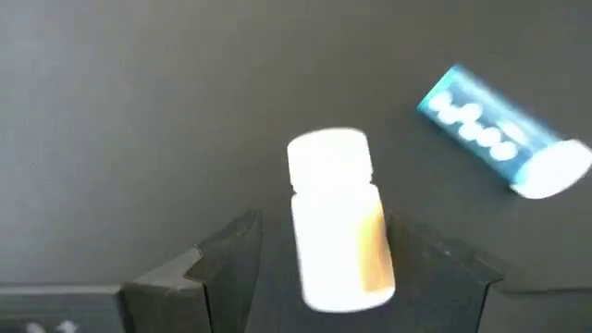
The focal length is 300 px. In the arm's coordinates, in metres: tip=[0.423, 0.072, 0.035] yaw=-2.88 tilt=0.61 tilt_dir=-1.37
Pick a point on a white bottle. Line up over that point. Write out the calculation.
White bottle: pixel (338, 216)
Where the gripper would land: (326, 221)
Error right in the picture: about 0.002 m
Error up in the picture: about 0.001 m
Picture right, in the arm's axes = (cos(yaw), sin(yaw)) = (cos(-2.88), sin(-2.88)) = (-0.966, -0.259)
Picture up, in the arm's axes = (-sin(yaw), cos(yaw)) = (0.259, -0.966)
Move = error right * picture right + error up * picture up = 0.002 * (-0.966, -0.259) + 0.001 * (0.259, -0.966) = (-0.002, -0.001) m
Goal = tip + move = (0.423, 0.072) + (-0.002, -0.001) = (0.421, 0.071) m
Distance to move = sqrt((-0.002)^2 + (-0.001)^2) = 0.002 m
Already lined up (within 0.02 m)? 0.002 < 0.02, so yes
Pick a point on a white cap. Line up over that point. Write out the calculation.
White cap: pixel (329, 160)
Where the gripper would land: (326, 221)
Error right in the picture: about 0.001 m
Error up in the picture: about 0.022 m
Picture right, in the arm's axes = (cos(yaw), sin(yaw)) = (cos(-2.88), sin(-2.88)) = (-0.966, -0.259)
Picture up, in the arm's axes = (-sin(yaw), cos(yaw)) = (0.259, -0.966)
Move = error right * picture right + error up * picture up = 0.001 * (-0.966, -0.259) + 0.022 * (0.259, -0.966) = (0.005, -0.022) m
Goal = tip + move = (0.423, 0.072) + (0.005, -0.022) = (0.428, 0.050) m
Distance to move = sqrt(0.005^2 + (-0.022)^2) = 0.023 m
Already lined up (within 0.02 m)? 0.023 >= 0.02, so no
